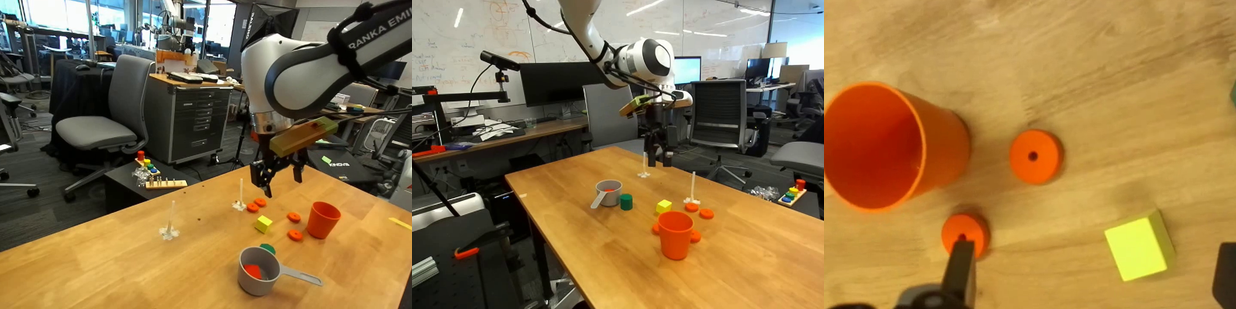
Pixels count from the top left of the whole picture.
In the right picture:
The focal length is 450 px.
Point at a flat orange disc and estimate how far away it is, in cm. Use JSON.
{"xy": [1040, 169], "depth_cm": 30.6}
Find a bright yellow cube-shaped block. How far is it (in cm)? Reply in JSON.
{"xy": [1137, 250], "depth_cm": 27.2}
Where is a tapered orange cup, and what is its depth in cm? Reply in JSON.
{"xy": [944, 145], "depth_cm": 27.8}
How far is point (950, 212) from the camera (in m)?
0.346
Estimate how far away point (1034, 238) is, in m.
0.326
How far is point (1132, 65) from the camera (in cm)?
28.6
